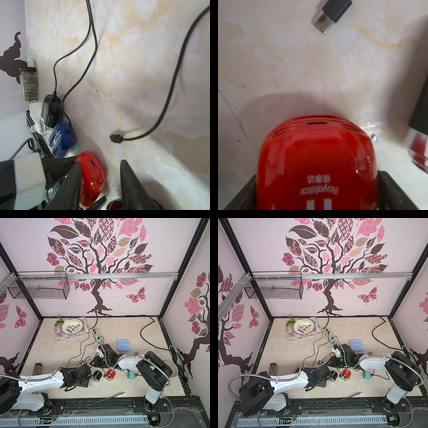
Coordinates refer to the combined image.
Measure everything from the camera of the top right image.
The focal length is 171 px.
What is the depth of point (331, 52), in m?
0.092
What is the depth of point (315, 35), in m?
0.090
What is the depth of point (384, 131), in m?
0.100
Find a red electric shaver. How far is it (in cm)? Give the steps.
Pixel: (318, 166)
Edge pixels: (256, 181), (377, 181)
Apparent size = 377 - 256 = 121 px
Actual size ≈ 5.2 cm
Distance = focal length · actual size / apparent size = 171 · 5.2 / 121 = 7.3 cm
